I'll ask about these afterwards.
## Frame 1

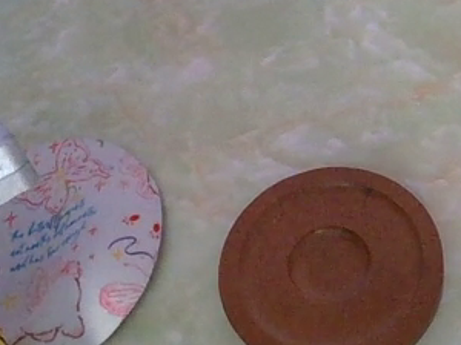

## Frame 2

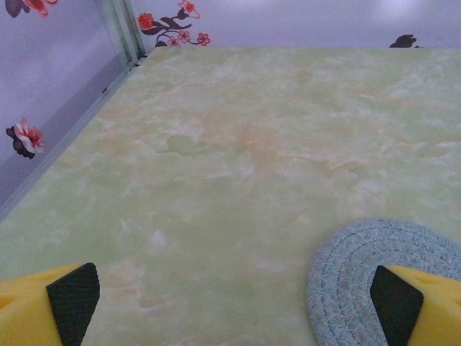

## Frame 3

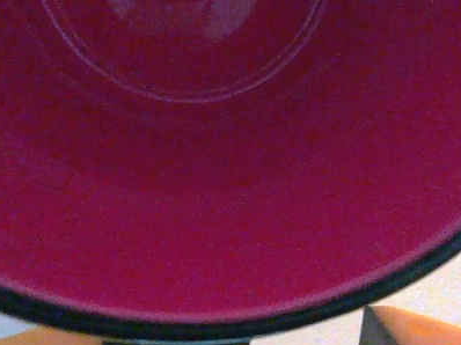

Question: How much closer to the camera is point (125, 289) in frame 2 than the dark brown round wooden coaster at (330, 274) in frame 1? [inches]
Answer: 4.2 in

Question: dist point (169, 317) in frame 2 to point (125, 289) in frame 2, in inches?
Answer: 1.4 in

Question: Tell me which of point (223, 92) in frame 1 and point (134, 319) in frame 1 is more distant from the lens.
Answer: Point (223, 92) in frame 1

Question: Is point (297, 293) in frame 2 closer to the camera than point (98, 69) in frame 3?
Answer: No

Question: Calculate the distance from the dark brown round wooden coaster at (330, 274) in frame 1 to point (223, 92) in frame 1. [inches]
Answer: 5.9 in

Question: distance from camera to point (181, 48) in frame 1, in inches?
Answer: 16.4 in

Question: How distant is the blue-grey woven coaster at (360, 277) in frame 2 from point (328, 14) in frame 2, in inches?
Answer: 13.8 in

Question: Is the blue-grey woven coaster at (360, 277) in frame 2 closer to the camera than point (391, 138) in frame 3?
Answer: No

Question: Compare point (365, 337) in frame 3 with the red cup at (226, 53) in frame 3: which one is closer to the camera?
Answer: Point (365, 337) in frame 3

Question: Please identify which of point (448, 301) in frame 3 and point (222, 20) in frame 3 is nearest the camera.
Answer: Point (222, 20) in frame 3

